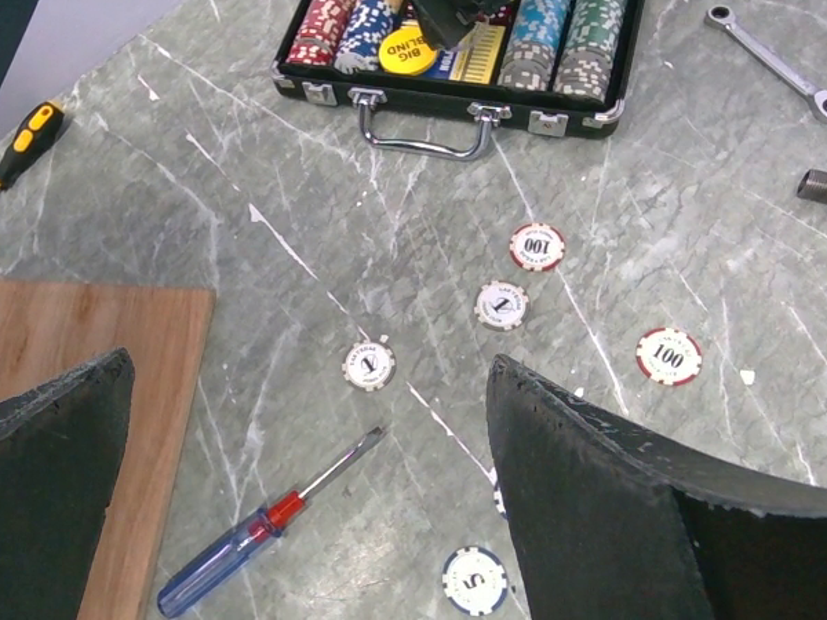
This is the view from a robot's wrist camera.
To center the gripper on the red-blue screwdriver, go left or right? Use a full sentence. The lateral correction needed for the red-blue screwdriver is to the left.
To center the gripper on the yellow disc near 405,54, go left or right? Use a full sentence. The lateral correction needed for the yellow disc near 405,54 is to the right.
